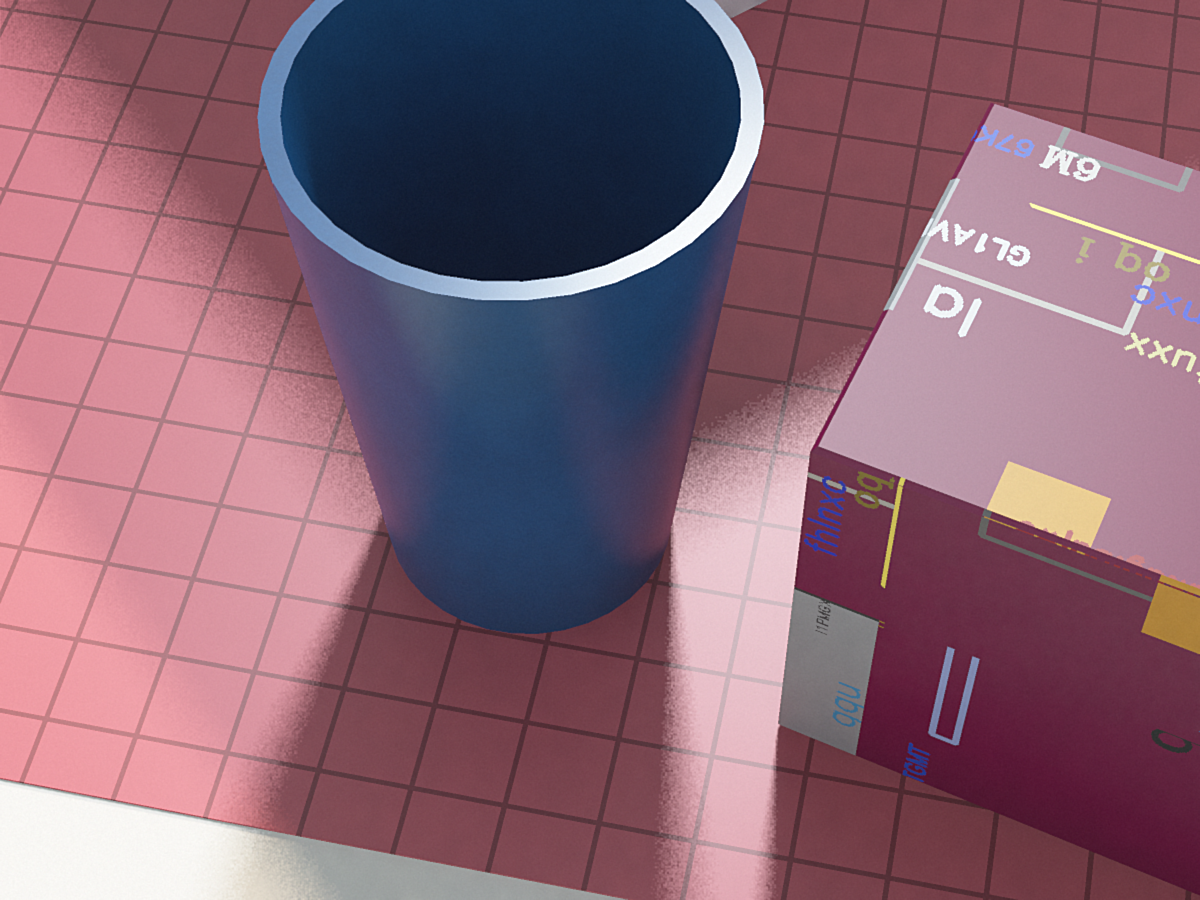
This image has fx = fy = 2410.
[INFO] closest between point (574, 632) and point (730, 264): Point (730, 264).
[INFO] closest between point (702, 306) and point (39, 678): Point (702, 306).
[INFO] closest between point (801, 543) and point (347, 462): Point (801, 543).
[INFO] sensor-to-point (339, 476) distance: 40.7 cm.
[INFO] depth at the cup seen at (517, 182): 37.4 cm.
[INFO] 3D distance between point (347, 462) and the cup seen at (517, 182): 6.3 cm.
